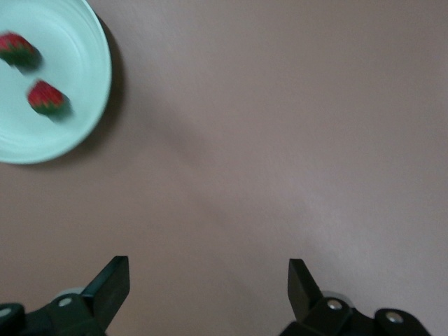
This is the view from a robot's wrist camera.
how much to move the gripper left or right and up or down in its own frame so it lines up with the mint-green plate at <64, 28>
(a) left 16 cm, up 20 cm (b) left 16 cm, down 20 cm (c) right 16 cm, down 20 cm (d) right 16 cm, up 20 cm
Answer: a
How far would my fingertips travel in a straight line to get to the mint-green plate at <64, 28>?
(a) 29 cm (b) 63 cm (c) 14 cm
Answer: a
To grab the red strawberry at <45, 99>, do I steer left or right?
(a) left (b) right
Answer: a
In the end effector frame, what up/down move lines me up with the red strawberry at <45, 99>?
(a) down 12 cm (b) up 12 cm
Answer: b
